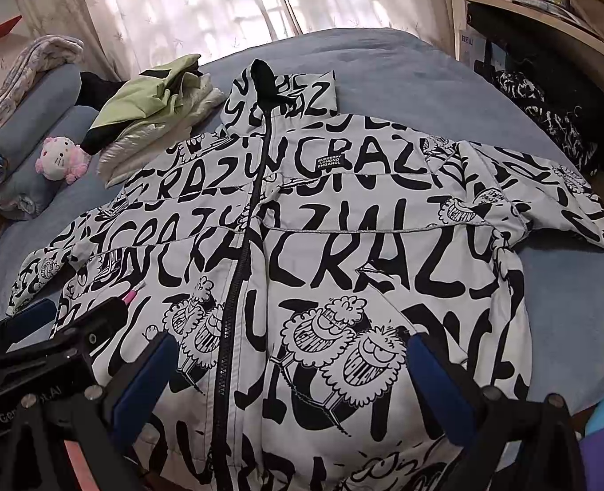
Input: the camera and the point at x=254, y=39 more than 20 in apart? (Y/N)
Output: Y
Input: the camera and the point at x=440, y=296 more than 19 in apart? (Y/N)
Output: N
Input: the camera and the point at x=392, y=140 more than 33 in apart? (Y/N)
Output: N
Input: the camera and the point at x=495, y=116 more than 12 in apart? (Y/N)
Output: Y
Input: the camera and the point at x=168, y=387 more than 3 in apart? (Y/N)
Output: Y
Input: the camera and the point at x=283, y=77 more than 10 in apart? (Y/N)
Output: Y
